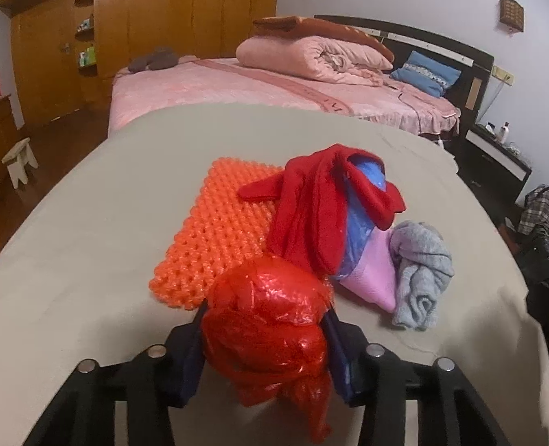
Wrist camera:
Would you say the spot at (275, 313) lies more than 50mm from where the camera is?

yes

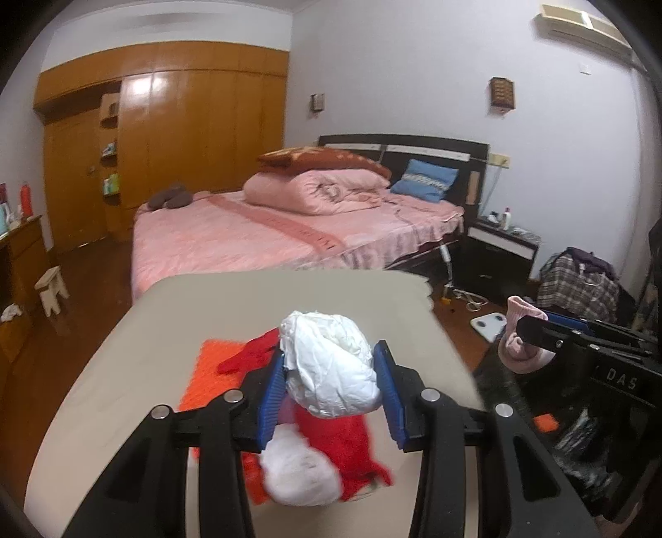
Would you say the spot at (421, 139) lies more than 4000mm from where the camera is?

no

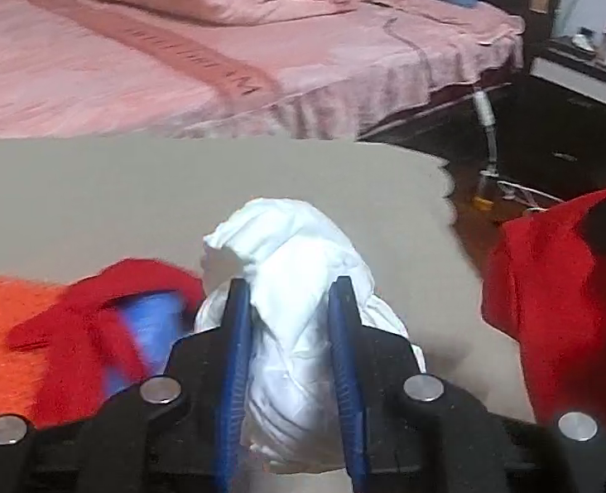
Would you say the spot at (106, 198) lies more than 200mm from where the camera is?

yes

